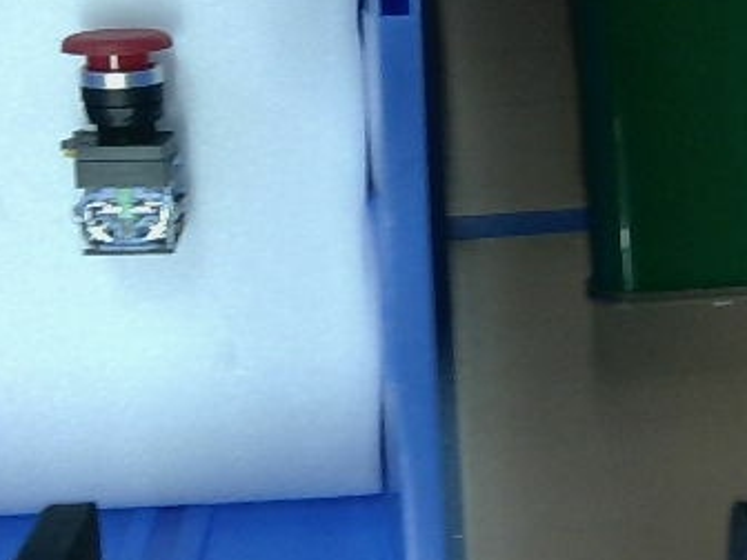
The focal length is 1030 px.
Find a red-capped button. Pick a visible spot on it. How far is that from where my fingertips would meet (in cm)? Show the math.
Where the fingertips would meet: at (423, 521), depth ~ 16.0 cm
Red-capped button: at (112, 50), depth ~ 36.1 cm
Ahead = object depth - fingertip depth = 36.1 - 16.0 = 20.1 cm
Right of the fingertips ~ -9.4 cm
Down from the fingertips ~ -9.3 cm
Straight-line distance = sqrt(ahead**2 + right**2 + down**2) = sqrt(20.1**2 + (-9.4)**2 + (-9.3)**2) = 24.1 cm
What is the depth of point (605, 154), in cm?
35.4
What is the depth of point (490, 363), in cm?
43.1
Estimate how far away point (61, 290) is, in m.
0.395
